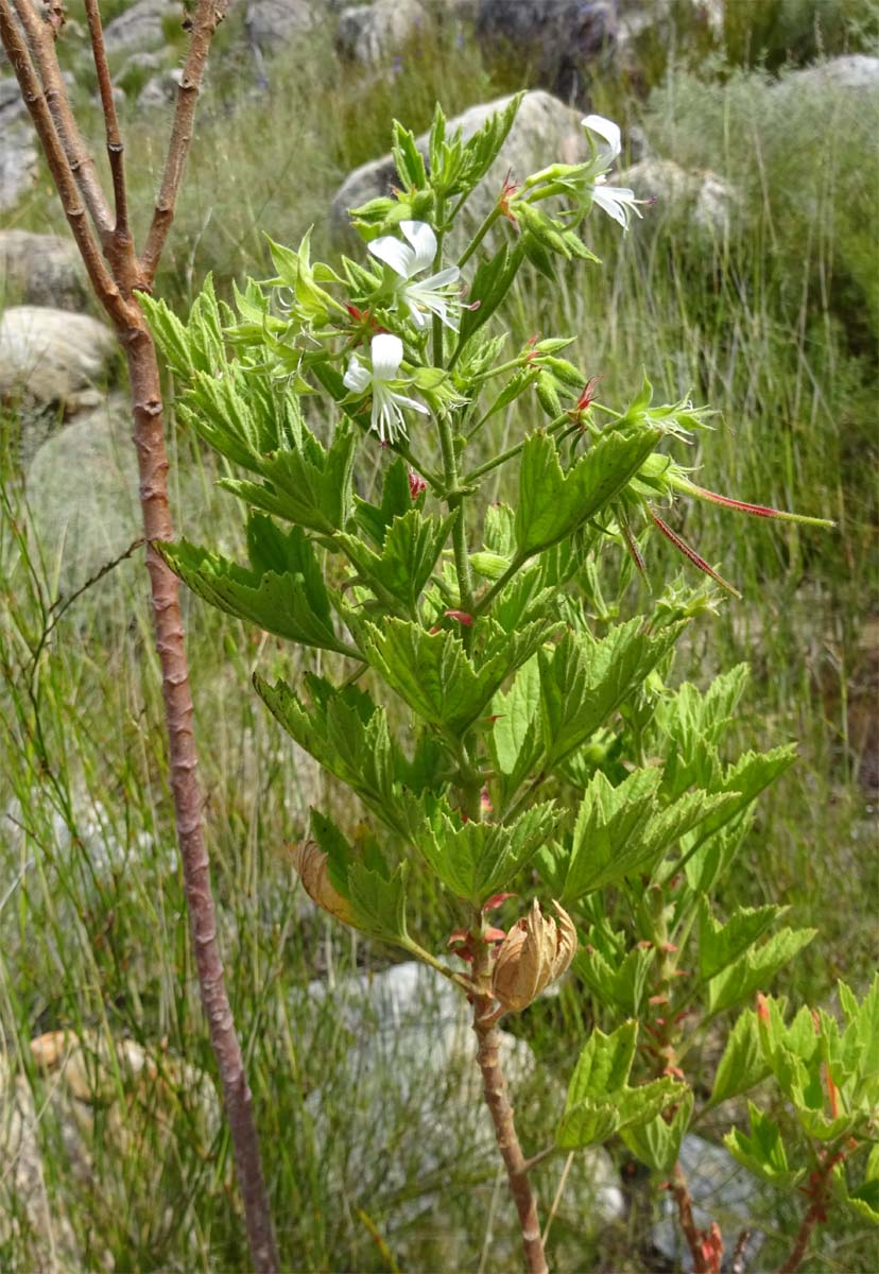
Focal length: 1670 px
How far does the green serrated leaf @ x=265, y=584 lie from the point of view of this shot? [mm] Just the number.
409
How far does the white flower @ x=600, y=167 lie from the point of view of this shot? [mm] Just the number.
406
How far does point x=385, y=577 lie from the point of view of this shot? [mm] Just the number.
406
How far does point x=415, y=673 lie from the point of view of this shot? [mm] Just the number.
399
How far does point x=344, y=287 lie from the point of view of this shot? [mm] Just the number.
394
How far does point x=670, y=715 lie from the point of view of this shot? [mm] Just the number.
511
